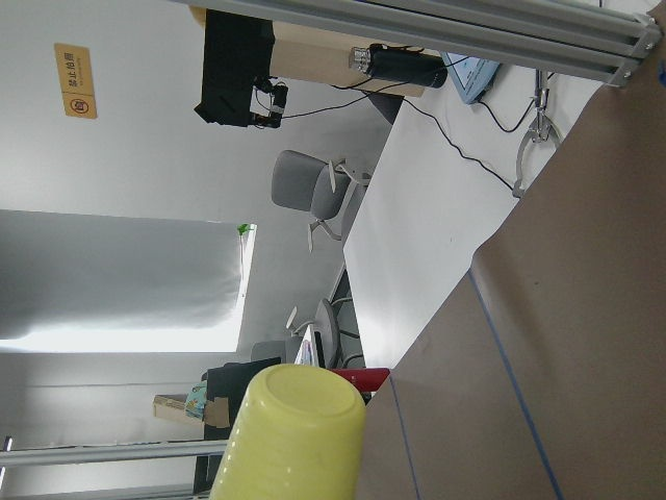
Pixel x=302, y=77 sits 115.9 cm from the camera.
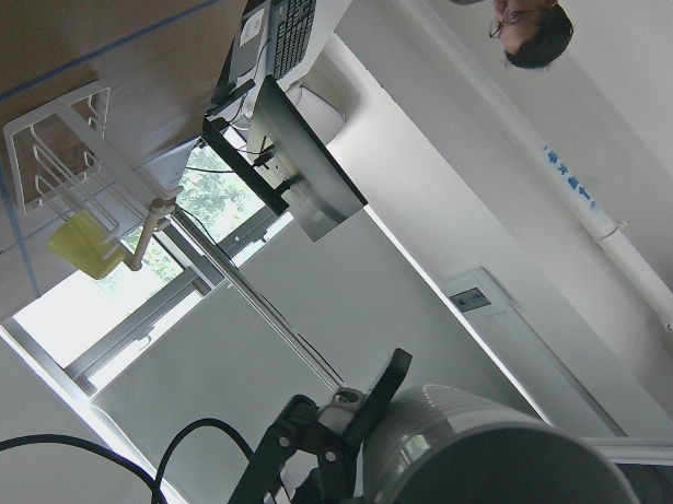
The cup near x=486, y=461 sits 21.9 cm from the camera.
